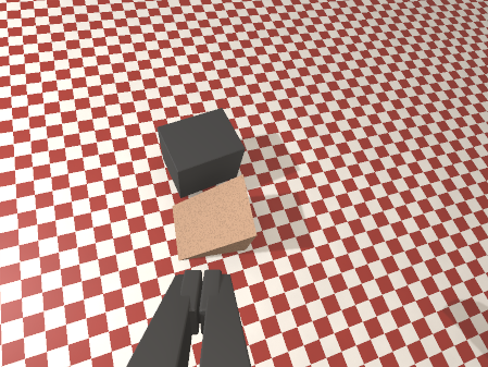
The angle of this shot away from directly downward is 28°.
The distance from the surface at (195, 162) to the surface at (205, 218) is 5.9 cm.
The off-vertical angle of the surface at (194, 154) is 90°.
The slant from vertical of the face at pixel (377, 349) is 90°.
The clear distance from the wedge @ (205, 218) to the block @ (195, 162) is 0.8 cm.
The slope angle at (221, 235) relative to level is 39°.
